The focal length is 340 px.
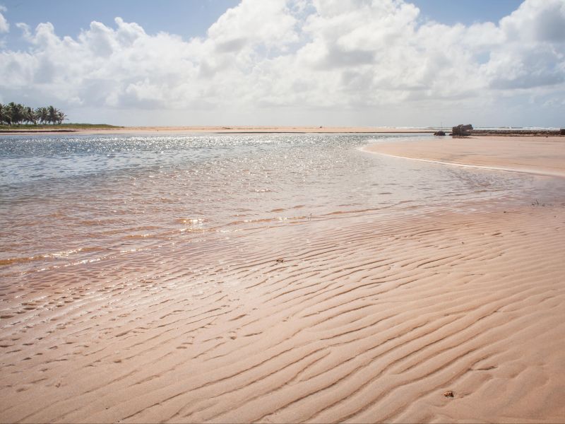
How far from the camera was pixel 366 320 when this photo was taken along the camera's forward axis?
377 centimetres

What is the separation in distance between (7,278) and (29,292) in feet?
2.94

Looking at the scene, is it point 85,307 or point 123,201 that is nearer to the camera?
point 85,307

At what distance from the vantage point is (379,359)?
123 inches

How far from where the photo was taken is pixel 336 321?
376 centimetres

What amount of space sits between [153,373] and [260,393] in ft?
3.29

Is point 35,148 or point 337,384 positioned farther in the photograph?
point 35,148

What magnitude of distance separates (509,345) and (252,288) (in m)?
2.99

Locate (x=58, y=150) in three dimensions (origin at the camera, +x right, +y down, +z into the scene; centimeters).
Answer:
(-2579, -705, 3934)

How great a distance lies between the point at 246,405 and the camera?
8.70ft

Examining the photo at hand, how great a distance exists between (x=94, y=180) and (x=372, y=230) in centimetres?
1463

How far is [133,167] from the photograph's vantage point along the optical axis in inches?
879

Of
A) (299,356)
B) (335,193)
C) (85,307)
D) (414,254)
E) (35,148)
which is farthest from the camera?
(35,148)

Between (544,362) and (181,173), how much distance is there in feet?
60.3

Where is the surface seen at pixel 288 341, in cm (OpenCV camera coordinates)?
(6, 130, 343)

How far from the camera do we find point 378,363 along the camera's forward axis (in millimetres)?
3057

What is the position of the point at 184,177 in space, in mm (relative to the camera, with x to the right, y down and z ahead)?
(-5096, -1821, 17766)

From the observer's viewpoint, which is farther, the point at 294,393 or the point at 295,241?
the point at 295,241

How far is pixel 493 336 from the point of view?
3404 millimetres

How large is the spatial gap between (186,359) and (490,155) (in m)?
27.6

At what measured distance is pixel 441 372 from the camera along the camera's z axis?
2.93 m

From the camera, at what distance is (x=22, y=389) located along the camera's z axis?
9.66ft

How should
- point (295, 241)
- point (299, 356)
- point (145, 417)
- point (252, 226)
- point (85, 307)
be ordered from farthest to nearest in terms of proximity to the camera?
point (252, 226)
point (295, 241)
point (85, 307)
point (299, 356)
point (145, 417)
